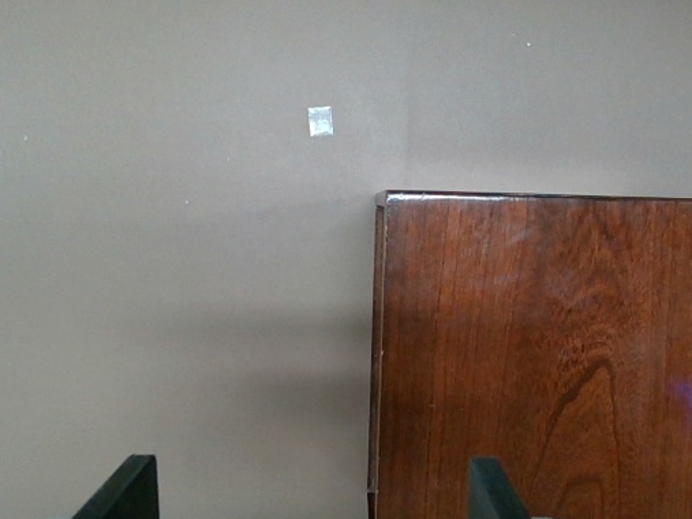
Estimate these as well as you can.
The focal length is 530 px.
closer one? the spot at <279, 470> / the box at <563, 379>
box at <563, 379>
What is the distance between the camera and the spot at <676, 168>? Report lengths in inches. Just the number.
22.0
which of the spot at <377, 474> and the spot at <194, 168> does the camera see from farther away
spot at <194, 168>
